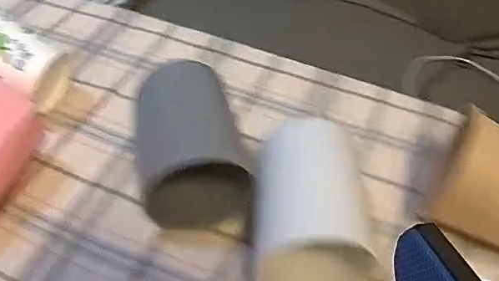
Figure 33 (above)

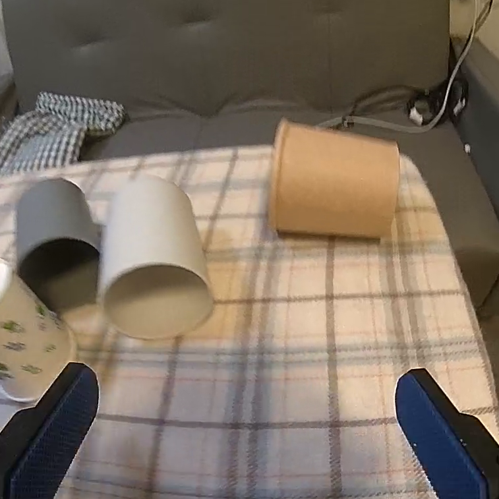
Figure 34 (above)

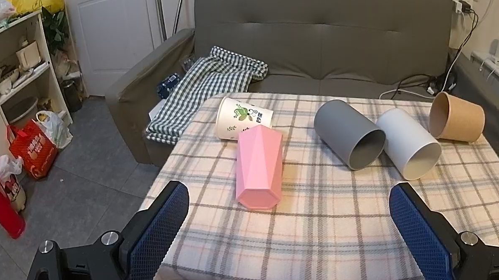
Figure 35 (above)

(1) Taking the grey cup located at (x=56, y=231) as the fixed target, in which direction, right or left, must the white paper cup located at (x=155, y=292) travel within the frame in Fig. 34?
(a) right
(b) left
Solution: (b)
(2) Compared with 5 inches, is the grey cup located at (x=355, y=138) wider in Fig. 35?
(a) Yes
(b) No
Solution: (b)
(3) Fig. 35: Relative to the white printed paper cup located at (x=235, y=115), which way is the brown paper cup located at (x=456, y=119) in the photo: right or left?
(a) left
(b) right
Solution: (b)
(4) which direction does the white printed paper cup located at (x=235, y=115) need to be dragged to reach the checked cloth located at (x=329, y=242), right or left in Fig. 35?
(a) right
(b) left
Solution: (a)
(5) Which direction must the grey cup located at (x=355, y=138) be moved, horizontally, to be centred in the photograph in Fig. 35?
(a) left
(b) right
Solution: (a)
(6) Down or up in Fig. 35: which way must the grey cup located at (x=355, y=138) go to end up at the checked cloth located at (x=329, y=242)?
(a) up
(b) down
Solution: (b)
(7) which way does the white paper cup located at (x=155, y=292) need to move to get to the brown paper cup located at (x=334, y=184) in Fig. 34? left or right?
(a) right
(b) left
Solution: (a)
